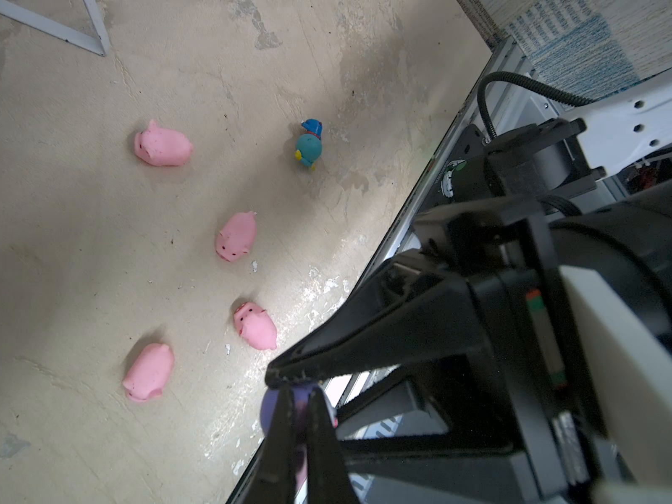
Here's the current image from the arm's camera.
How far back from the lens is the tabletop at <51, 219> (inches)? 8.4
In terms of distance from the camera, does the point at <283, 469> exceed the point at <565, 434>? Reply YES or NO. NO.
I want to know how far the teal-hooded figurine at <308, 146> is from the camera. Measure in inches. 11.8
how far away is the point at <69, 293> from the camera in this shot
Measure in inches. 8.5
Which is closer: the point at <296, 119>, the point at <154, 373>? point at <154, 373>
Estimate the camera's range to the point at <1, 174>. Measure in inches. 7.8
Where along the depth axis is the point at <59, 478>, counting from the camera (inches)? 8.3
